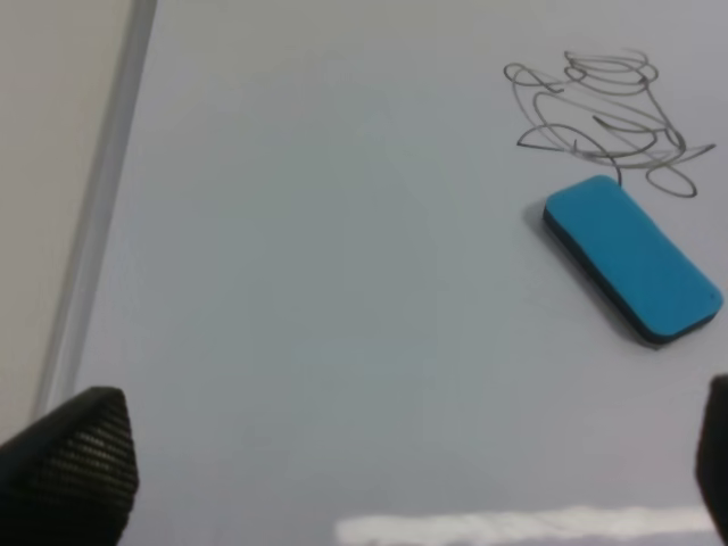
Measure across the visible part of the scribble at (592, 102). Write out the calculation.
Physical size ≈ 14.5 cm
Endpoints: (503, 68), (710, 149)
Apparent size = √((710 − 503)² + (149 − 68)²) = 222 px
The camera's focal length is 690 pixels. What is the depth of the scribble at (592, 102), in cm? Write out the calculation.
Distance from the camera = focal length × physical size ÷ apparent size = 690 × 14.5 ÷ 222 = 45.1 cm
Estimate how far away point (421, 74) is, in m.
0.490
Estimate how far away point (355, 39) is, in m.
0.512
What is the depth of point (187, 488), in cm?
32.5
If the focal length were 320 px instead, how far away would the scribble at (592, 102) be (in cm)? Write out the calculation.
Distance from the camera = focal length × physical size ÷ apparent size = 320 × 14.5 ÷ 222 = 20.9 cm
